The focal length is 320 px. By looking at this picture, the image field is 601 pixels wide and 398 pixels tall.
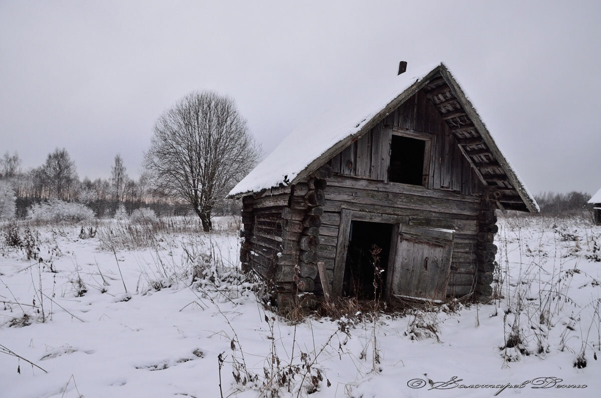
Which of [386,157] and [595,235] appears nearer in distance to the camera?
[386,157]

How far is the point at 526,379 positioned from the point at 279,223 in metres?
4.47

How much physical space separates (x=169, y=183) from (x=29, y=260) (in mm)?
11425

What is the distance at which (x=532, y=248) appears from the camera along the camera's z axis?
12.8 metres

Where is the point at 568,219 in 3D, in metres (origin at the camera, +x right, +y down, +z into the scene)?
(18.56, 1.39, 21.91)

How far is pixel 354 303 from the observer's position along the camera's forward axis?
6000 mm

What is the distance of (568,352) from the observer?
4.02m

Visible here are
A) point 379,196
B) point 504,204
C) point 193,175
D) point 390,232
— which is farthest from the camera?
point 193,175

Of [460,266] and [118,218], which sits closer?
[460,266]

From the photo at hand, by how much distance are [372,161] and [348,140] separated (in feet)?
3.79

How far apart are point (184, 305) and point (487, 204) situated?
670cm

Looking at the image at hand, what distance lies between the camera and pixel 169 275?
7965mm

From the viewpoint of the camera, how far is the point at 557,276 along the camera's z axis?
8.72 meters

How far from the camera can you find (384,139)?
6.36 metres

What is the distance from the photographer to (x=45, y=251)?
10797 millimetres

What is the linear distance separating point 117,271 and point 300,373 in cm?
732

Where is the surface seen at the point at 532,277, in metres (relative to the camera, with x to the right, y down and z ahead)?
(6.72, 2.28, 9.19)

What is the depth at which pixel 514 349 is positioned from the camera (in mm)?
4215

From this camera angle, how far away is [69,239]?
45.6 feet

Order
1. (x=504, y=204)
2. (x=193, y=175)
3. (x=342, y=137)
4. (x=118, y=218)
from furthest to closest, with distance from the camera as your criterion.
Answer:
(x=118, y=218)
(x=193, y=175)
(x=504, y=204)
(x=342, y=137)

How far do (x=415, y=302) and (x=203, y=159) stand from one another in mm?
17261

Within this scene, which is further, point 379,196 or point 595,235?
point 595,235

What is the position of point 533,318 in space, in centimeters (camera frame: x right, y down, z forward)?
(397, 204, 538)
